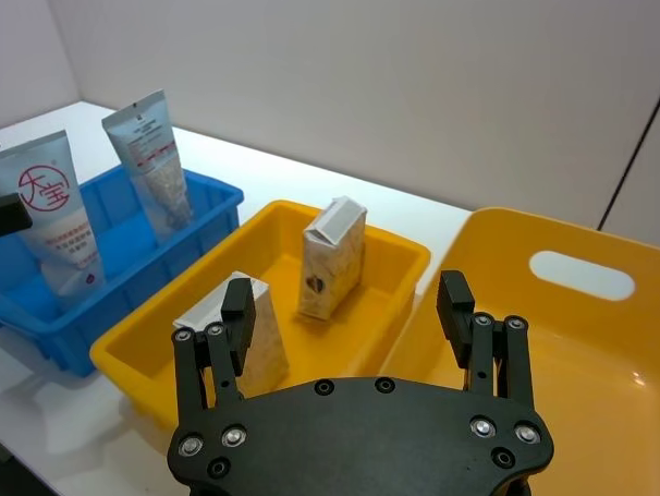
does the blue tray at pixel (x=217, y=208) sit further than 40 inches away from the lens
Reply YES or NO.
NO
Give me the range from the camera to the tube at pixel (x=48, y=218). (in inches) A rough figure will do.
14 inches
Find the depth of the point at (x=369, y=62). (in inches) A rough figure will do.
22 inches
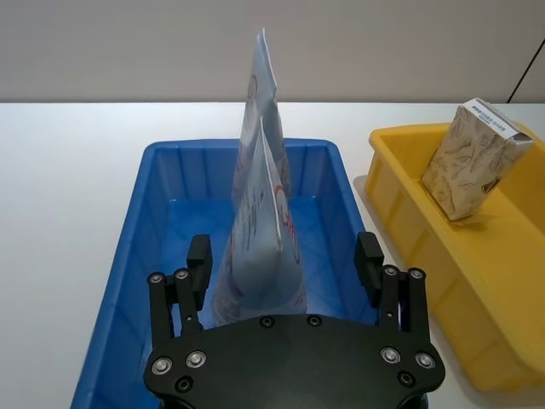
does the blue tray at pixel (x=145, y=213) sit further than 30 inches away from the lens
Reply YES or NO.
NO
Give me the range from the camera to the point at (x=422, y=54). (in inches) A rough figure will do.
20 inches
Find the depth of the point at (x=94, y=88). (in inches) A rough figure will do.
19 inches
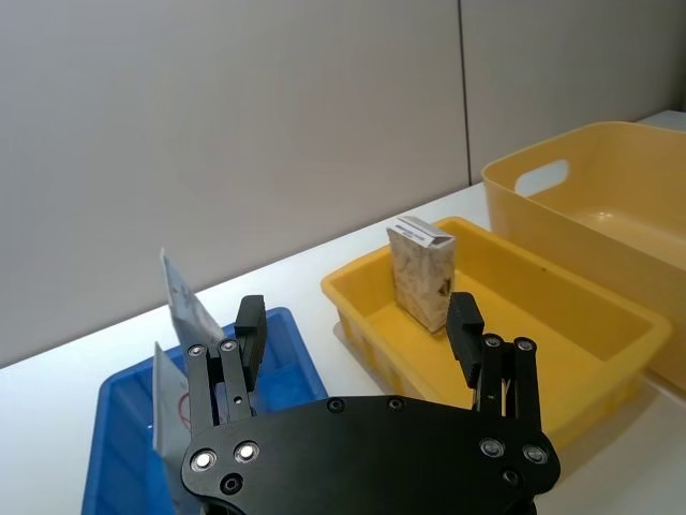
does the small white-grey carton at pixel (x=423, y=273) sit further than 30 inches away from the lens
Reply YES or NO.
NO
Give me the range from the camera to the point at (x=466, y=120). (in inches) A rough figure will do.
26 inches
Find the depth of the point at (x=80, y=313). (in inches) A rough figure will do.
22 inches
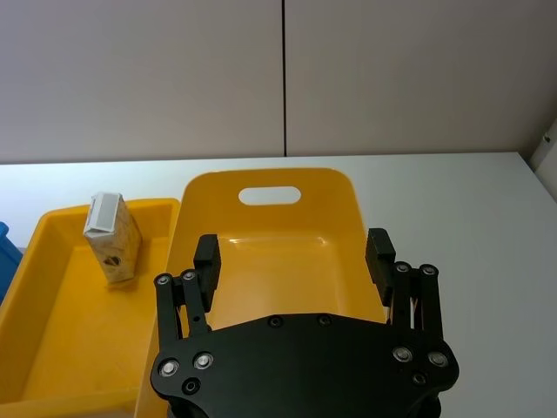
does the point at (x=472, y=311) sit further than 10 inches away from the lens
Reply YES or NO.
YES
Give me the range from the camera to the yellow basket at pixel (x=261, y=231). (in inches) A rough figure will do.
20 inches
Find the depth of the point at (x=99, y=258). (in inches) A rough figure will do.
17 inches
